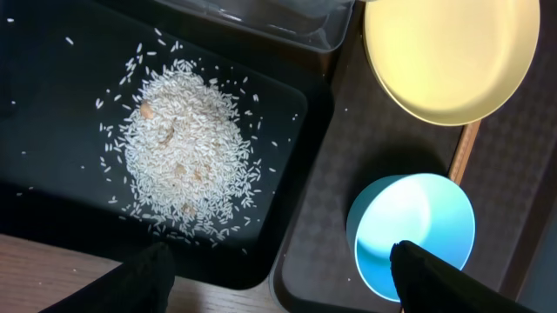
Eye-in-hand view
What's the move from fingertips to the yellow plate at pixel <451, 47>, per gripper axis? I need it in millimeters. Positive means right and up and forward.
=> (171, 48, 229)
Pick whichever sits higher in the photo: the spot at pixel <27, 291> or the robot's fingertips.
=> The robot's fingertips
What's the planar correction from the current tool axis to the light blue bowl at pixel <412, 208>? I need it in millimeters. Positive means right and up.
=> (140, -107)
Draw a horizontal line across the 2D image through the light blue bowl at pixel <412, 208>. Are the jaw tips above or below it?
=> Below
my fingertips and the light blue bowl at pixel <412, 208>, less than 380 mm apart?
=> Yep
